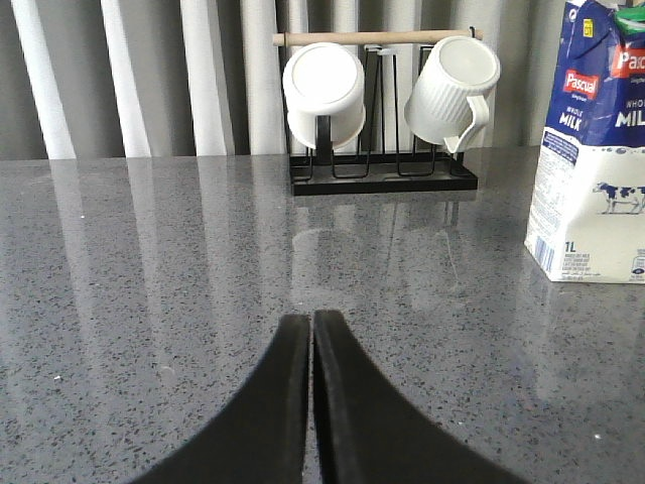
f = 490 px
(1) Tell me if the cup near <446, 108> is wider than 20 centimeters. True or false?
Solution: false
